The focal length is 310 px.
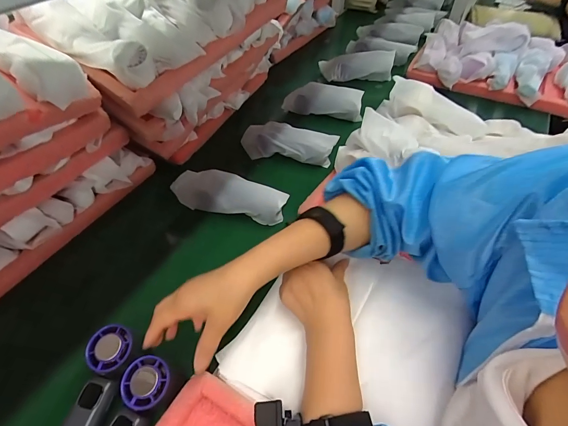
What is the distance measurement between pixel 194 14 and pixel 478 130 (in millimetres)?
570

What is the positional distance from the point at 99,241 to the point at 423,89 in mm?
711

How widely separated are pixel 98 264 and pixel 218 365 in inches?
15.91

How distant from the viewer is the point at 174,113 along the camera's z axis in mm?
557

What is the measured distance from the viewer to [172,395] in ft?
1.23

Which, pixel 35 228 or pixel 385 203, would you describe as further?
pixel 35 228

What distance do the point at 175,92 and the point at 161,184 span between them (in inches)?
8.18

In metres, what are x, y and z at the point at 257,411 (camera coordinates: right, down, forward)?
(-0.026, 0.193, 0.304)

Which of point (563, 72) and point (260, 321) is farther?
point (563, 72)

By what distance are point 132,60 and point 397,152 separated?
1.459 ft

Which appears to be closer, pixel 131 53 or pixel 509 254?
pixel 509 254

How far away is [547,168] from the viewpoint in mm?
263

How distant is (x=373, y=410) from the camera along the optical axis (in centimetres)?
33.4

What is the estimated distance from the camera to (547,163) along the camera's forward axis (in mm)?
265

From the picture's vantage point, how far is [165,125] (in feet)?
1.90

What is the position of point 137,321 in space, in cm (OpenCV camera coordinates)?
(-31.8, 23.5, 67.9)

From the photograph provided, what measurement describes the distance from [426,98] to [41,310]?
33.16 inches

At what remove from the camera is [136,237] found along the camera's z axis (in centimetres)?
67.4

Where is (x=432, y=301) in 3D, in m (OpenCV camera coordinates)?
(0.186, 0.111, 0.392)

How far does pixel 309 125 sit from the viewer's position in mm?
815

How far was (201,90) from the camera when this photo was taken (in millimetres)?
594

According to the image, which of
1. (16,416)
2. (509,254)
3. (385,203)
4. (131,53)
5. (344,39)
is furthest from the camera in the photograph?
(344,39)

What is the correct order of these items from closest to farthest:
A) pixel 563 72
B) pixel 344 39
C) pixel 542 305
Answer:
pixel 542 305
pixel 563 72
pixel 344 39
